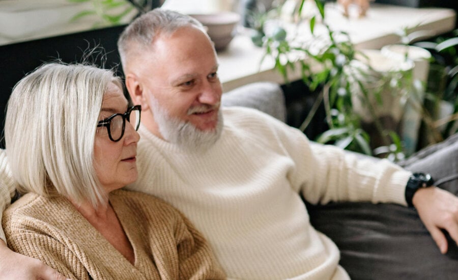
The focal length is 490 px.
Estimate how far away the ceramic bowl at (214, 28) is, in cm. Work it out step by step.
Opposite edges: (190, 15), (239, 15)
True size: about 23.6 cm
Size in pixels = 239 - 190 = 49 px
Distance from the camera = focal length * true size / size in pixels = 490 * 23.6 / 49 = 236.0 cm
